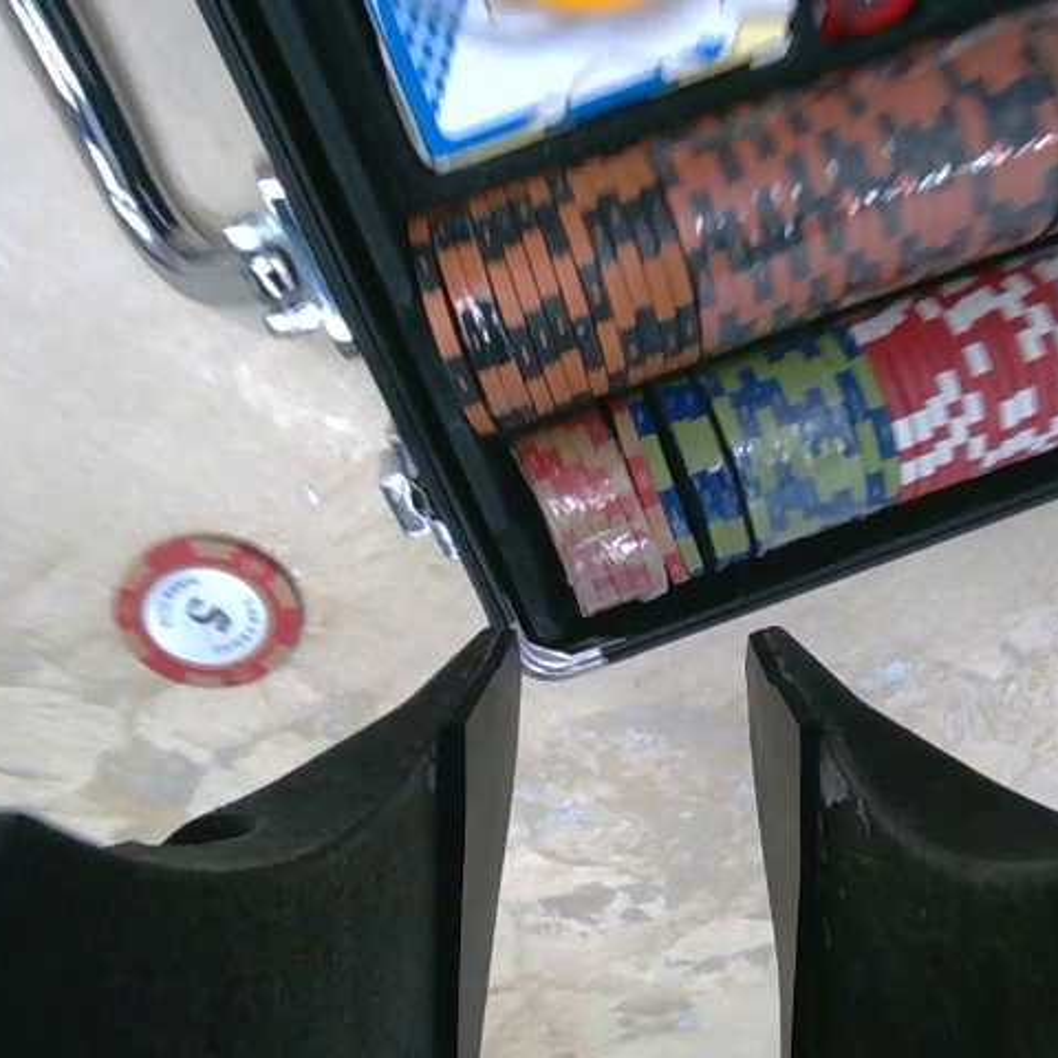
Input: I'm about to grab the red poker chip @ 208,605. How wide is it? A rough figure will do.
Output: Somewhere near 4 cm.
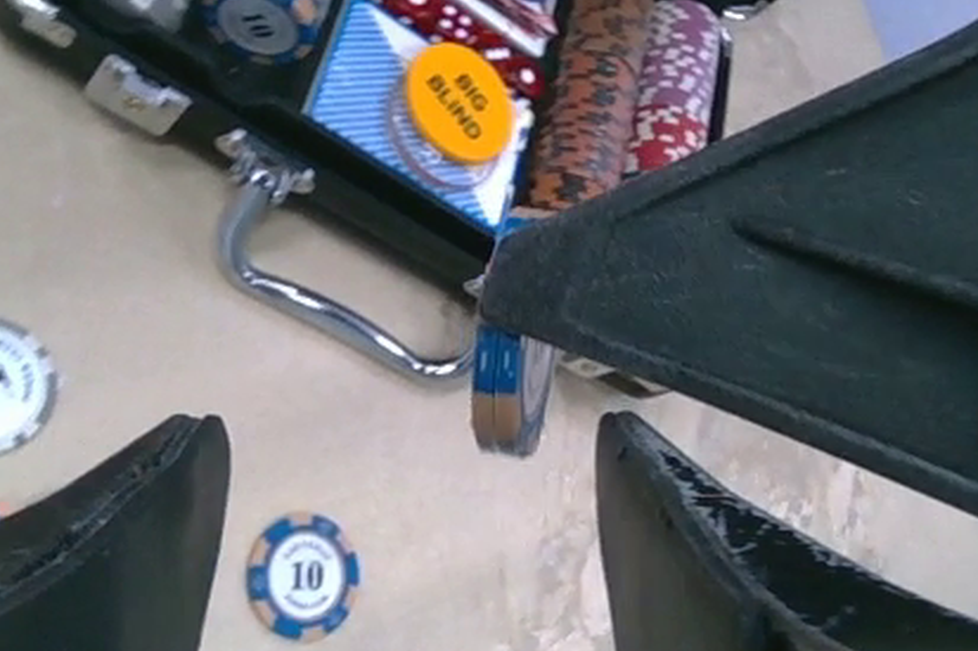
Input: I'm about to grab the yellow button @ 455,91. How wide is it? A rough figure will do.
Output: Somewhere near 5 cm.
